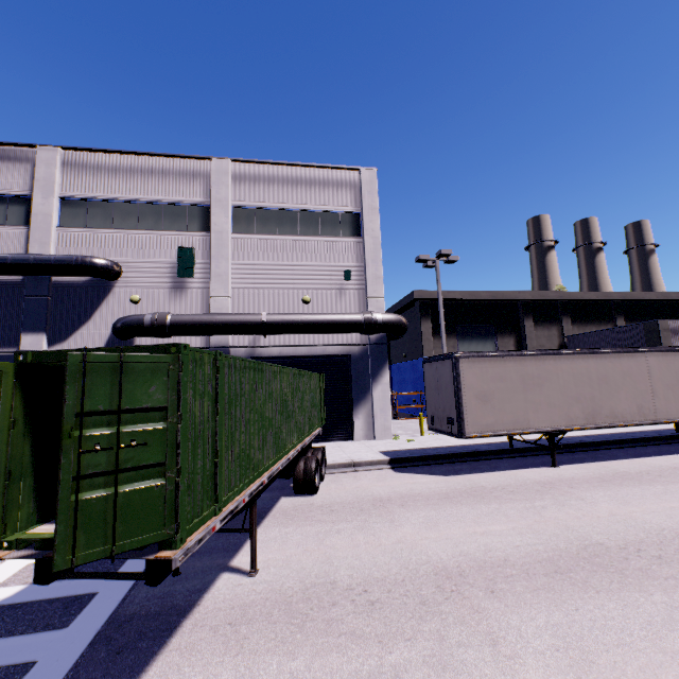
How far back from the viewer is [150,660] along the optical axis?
157 inches

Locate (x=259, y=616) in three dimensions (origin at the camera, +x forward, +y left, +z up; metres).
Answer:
(4.68, 1.10, -3.82)

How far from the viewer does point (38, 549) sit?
12.0 feet

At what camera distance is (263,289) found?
17.5 metres

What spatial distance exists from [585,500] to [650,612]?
461 cm

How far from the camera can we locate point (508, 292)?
30.7 metres

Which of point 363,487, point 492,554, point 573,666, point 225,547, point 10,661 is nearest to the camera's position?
point 573,666

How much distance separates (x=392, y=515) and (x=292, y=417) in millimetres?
3405

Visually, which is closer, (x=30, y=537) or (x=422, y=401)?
(x=30, y=537)

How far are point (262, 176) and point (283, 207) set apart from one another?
80.3 inches

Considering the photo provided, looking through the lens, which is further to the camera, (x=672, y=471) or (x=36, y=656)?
(x=672, y=471)

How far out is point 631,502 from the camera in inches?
325

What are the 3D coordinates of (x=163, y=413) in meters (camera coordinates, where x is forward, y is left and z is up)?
(3.64, 1.88, -0.79)

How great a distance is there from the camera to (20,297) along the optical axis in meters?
15.5

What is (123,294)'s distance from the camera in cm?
1631

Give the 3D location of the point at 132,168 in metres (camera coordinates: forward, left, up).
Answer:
(17.22, 10.52, 8.69)

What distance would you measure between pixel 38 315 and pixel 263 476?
51.5ft

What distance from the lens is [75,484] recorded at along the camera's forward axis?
3.10 meters

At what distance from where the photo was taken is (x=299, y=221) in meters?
18.5

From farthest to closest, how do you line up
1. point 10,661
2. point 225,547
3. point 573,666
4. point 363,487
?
point 363,487 → point 225,547 → point 10,661 → point 573,666

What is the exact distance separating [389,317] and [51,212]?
1691 cm

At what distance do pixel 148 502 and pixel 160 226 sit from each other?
17159 mm

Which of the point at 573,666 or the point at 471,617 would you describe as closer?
the point at 573,666
